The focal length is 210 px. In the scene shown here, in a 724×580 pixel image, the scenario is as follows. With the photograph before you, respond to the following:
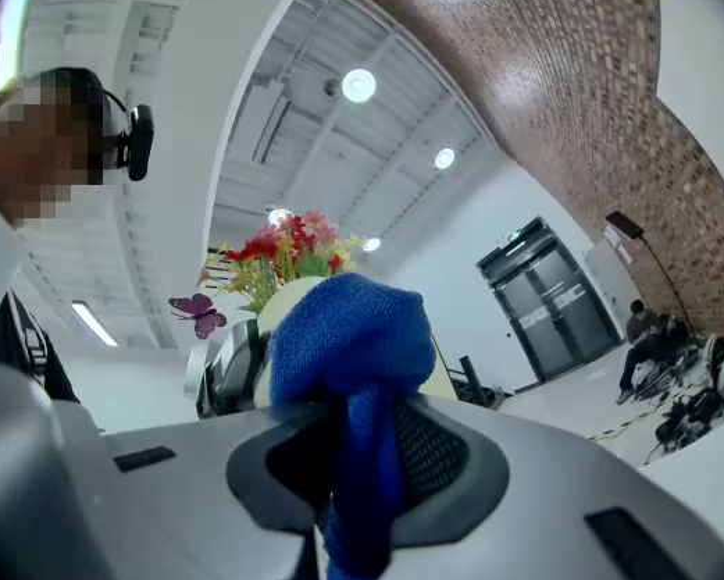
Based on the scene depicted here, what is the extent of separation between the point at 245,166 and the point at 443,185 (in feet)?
16.799

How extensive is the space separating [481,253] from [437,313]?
76.77 inches

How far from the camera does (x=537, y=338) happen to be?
361.0 centimetres

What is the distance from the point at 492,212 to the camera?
14.587 feet

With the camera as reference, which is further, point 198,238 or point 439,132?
point 439,132

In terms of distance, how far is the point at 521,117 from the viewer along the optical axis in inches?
79.84

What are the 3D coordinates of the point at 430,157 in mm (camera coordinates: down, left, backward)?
(-3516, -1775, -4878)

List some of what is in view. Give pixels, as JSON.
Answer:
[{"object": "bunched blue cloth", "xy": [346, 344]}]

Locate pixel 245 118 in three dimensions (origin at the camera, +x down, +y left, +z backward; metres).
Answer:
(-3.156, 2.203, -3.002)

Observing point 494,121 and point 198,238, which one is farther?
point 494,121

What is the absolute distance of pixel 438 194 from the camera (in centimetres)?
556.3

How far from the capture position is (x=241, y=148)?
347.1 cm

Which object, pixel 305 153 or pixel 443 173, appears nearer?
pixel 305 153

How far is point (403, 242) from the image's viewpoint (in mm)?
6588

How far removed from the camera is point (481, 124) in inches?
144.72

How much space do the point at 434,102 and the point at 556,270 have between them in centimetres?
454.6

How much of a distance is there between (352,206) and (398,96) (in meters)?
3.016

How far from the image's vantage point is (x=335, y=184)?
4973 mm
